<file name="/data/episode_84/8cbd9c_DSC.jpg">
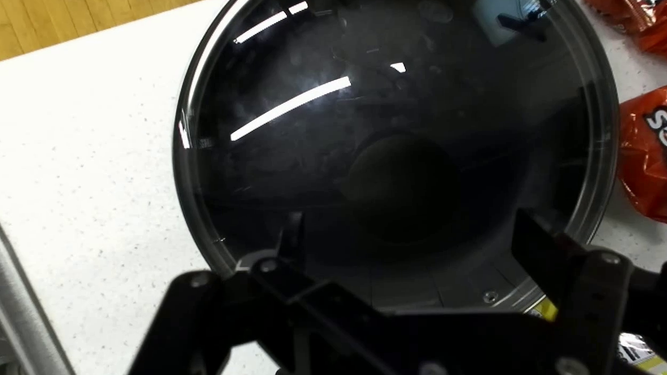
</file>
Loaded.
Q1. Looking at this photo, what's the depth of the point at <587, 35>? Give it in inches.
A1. 8.9 inches, roughly.

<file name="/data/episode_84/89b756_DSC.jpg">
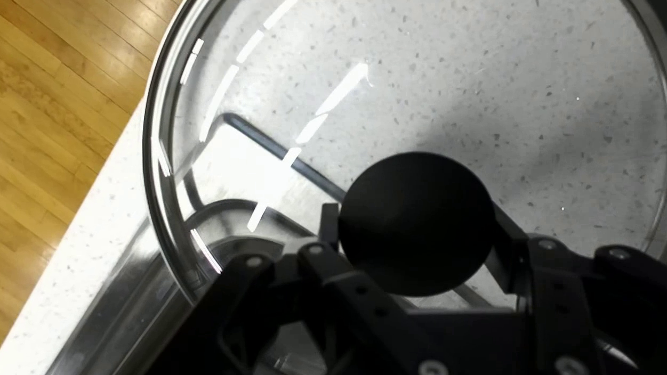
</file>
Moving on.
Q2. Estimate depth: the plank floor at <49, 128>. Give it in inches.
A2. The depth is 47.9 inches.

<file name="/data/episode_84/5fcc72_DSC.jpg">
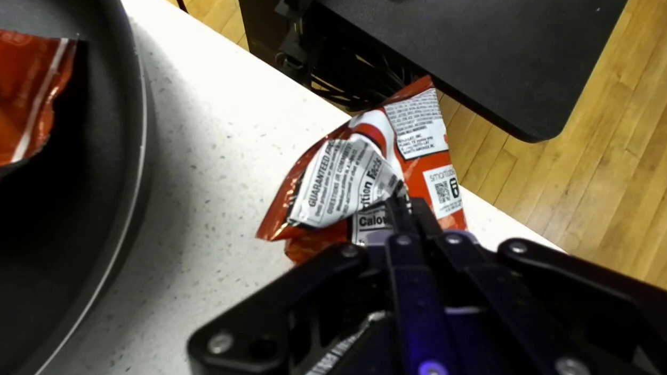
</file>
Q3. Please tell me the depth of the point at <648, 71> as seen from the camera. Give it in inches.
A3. It's 49.7 inches away.

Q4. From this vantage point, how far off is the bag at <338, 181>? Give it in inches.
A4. The depth is 6.5 inches.

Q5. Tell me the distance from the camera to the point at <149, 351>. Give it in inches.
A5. Its depth is about 8.1 inches.

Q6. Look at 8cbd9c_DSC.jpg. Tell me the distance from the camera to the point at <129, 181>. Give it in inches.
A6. Around 12.7 inches.

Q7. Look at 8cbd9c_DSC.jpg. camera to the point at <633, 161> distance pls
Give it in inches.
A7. 10.7 inches or so.

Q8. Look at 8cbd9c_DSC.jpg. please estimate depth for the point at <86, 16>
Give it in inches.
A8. 43.3 inches from the camera.

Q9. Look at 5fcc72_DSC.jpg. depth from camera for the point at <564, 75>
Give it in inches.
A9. That's 11.4 inches.

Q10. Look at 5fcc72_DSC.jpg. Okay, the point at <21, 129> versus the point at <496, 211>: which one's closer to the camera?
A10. Looks like the point at <21, 129>.

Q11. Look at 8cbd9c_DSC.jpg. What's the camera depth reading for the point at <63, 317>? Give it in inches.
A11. About 14.1 inches.

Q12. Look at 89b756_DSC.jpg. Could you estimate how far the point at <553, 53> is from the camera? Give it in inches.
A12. Somewhere near 7.3 inches.

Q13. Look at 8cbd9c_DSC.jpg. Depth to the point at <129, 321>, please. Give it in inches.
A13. The camera is 14.0 inches from the point at <129, 321>.

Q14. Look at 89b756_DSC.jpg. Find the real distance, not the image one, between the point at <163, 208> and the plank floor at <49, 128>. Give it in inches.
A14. Best guess: 50.5 inches.

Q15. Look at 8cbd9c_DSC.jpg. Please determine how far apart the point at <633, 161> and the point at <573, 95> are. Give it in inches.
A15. 2.6 inches

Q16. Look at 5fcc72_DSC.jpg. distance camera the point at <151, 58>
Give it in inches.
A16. Its depth is about 8.6 inches.

